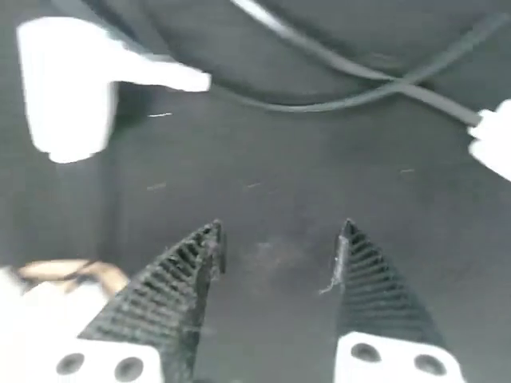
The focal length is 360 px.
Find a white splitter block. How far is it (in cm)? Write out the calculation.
Position in the image: (68, 88)
Opposite edges: (23, 93), (203, 72)
Span in pixels = √((203 − 23)² + (93 − 72)²) = 181 px
Real span ≈ 8.2 cm
Distance from the camera = focal length × real span / span in pixels = 360 × 8.2 / 181 = 16.3 cm
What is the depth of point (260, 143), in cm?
17.0
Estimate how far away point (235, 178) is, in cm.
17.8
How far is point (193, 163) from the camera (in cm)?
17.5
